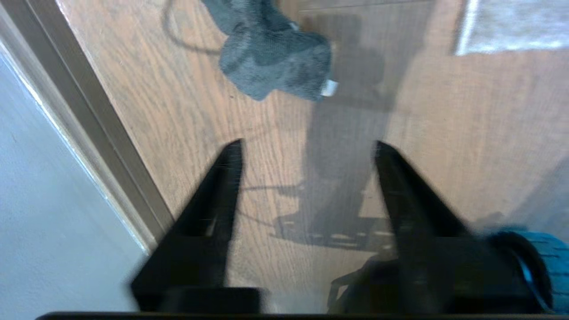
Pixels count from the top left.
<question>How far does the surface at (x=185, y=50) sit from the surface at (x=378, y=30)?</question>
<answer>Approx. 20.2 cm.</answer>
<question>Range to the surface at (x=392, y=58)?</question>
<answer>Approx. 30.5 cm.</answer>
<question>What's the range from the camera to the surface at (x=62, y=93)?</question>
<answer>Approx. 29.4 cm.</answer>
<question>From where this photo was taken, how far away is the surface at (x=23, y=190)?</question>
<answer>Approx. 26.9 cm.</answer>
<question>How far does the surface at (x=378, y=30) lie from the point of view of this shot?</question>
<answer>Approx. 28.6 cm.</answer>
